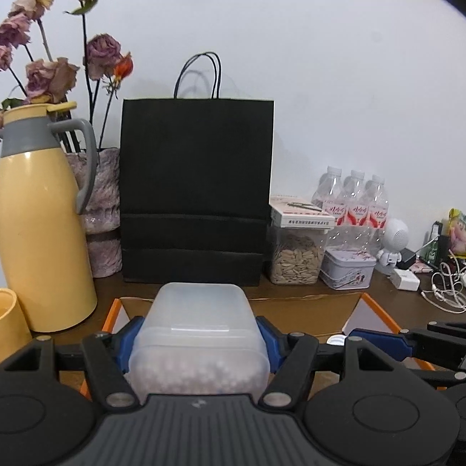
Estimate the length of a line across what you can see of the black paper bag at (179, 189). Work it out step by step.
Physical size ≈ 25.1 cm
Edges: (120, 188), (269, 192)
Size in pixels = √((269 - 120)² + (192 - 188)²) = 149 px
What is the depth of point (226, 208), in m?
0.438
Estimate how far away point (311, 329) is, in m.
0.340
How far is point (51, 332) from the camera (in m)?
0.338
